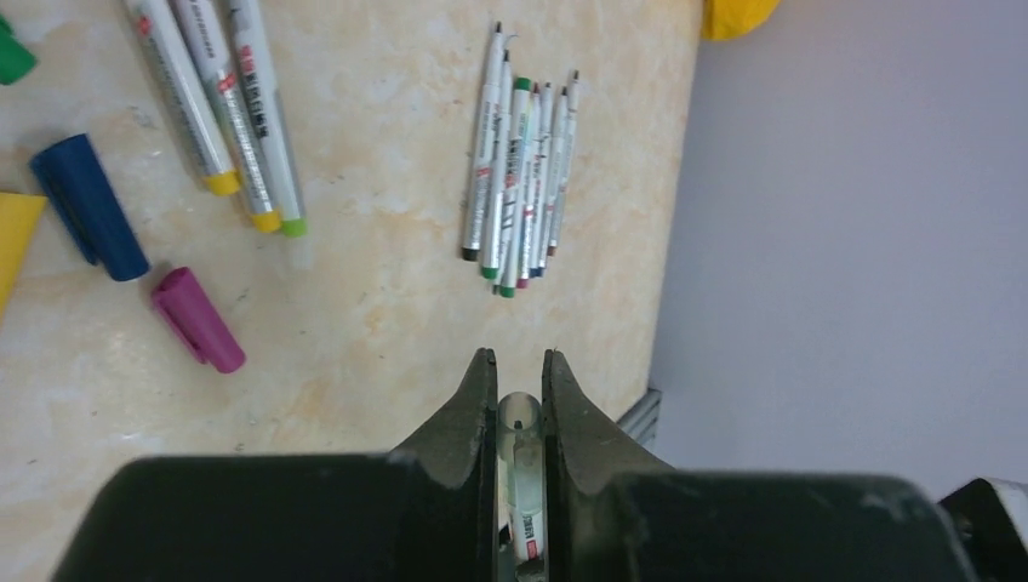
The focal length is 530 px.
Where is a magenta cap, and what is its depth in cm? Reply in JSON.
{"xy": [180, 300], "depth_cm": 17.0}
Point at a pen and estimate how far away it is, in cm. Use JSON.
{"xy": [247, 51], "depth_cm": 17.3}
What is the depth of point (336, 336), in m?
0.242
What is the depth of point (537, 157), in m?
0.347
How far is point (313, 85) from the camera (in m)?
0.207
